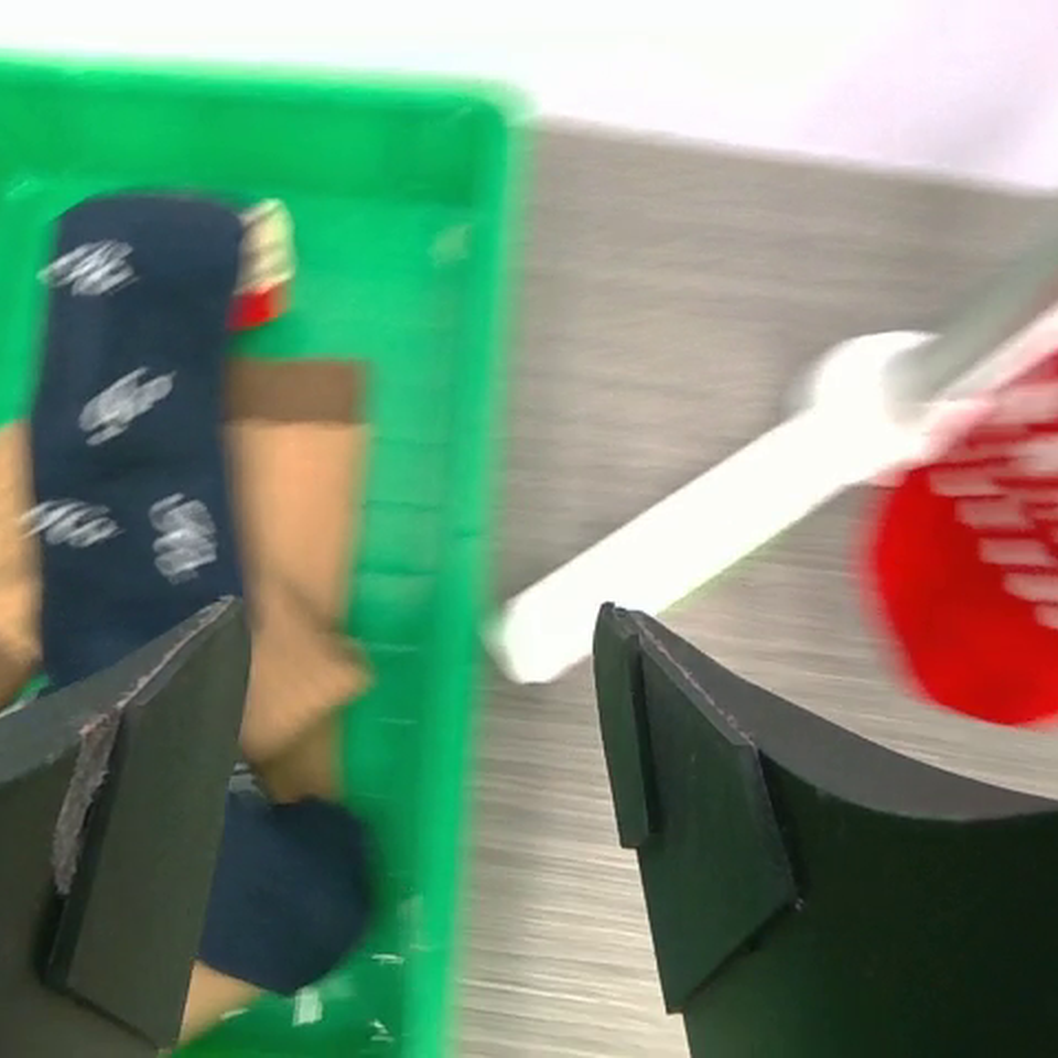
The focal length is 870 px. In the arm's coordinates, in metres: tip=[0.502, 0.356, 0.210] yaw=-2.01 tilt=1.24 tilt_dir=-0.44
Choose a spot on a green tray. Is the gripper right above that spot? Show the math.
Green tray: at (395, 170)
Going straight down, the gripper lands at: (435, 729)
Gap right in the picture ≈ -0.018 m
Gap up in the picture ≈ 0.238 m
Picture right, in the arm's axes = (cos(yaw), sin(yaw)) = (cos(-2.01), sin(-2.01)) = (-0.425, -0.905)
Picture up, in the arm's axes = (-sin(yaw), cos(yaw)) = (0.905, -0.425)
Move = gap right * picture right + gap up * picture up = -0.018 * (-0.425, -0.905) + 0.238 * (0.905, -0.425) = (0.223, -0.085) m
New position = tip + move = (0.502, 0.356) + (0.223, -0.085) = (0.725, 0.271) m
Length of the move = sqrt(0.223^2 + (-0.085)^2) = 0.239 m
Lined up (within 0.02 m)? 0.239 >= 0.02, so no
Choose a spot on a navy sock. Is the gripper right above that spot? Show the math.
Navy sock: at (131, 519)
Going straight down, the gripper lands at: (435, 729)
Gap right in the picture ≈ -0.110 m
Gap up in the picture ≈ 0.077 m
Picture right, in the arm's axes = (cos(yaw), sin(yaw)) = (cos(-2.01), sin(-2.01)) = (-0.425, -0.905)
Picture up, in the arm's axes = (-sin(yaw), cos(yaw)) = (0.905, -0.425)
Move = gap right * picture right + gap up * picture up = -0.110 * (-0.425, -0.905) + 0.077 * (0.905, -0.425) = (0.116, 0.067) m
New position = tip + move = (0.502, 0.356) + (0.116, 0.067) = (0.618, 0.423) m
Length of the move = sqrt(0.116^2 + 0.067^2) = 0.134 m
Lined up (within 0.02 m)? 0.134 >= 0.02, so no
